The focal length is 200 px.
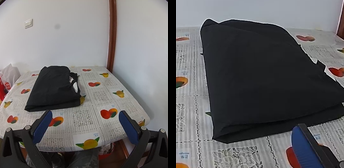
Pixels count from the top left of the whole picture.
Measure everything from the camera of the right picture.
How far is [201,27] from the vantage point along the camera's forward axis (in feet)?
2.083

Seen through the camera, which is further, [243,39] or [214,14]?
[214,14]

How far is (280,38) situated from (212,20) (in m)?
0.278

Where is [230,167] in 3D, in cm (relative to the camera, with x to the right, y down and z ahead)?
(-4.0, 12.4, 26.8)

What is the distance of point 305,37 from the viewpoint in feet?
2.409

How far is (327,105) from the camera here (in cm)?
35.5

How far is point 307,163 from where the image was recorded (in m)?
0.093

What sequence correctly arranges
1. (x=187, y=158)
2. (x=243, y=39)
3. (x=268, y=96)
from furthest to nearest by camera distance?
(x=243, y=39) > (x=268, y=96) > (x=187, y=158)

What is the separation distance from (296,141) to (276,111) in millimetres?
212

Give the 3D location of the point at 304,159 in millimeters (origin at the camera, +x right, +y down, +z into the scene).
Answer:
(24, 40, 98)

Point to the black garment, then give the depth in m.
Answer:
[271,76], 0.378 m

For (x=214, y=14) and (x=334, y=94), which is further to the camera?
(x=214, y=14)

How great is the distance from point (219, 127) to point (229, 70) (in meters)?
0.133

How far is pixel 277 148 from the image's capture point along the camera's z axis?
309 millimetres

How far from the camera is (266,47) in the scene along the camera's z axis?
458 millimetres

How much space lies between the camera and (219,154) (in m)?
0.283

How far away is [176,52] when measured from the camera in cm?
51.0

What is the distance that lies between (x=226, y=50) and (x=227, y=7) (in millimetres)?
295
